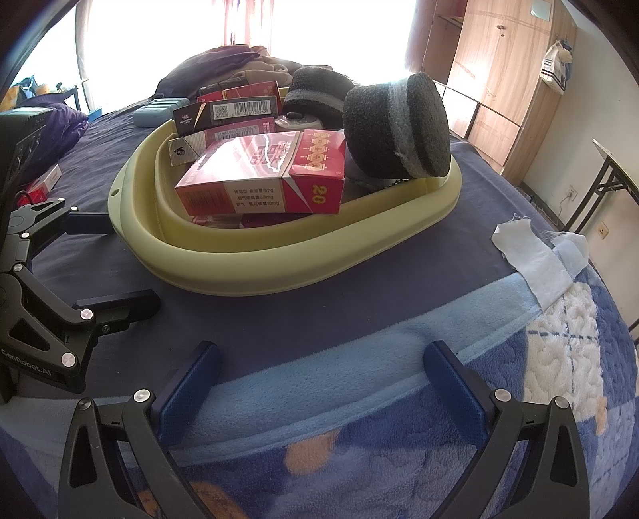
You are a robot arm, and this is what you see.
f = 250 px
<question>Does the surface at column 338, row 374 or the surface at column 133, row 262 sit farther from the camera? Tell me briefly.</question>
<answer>That's the surface at column 133, row 262.</answer>
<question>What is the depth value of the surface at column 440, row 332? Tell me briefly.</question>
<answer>4.6 in, roughly.</answer>
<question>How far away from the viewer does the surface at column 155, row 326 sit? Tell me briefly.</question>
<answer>Around 4.6 in.</answer>
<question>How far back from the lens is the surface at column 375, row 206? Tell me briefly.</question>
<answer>About 4.9 in.</answer>
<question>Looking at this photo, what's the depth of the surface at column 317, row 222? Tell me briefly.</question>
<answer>That's 4.4 in.</answer>
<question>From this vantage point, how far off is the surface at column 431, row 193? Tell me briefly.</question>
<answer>Maybe 5.0 in.</answer>
